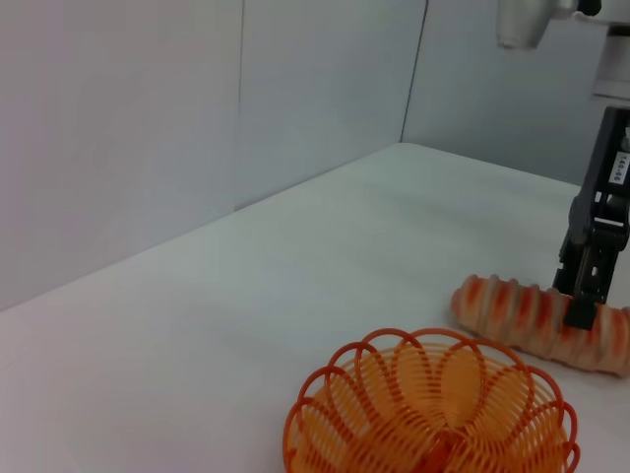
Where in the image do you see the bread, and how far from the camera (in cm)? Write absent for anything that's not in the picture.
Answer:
(536,317), 41.9 centimeters
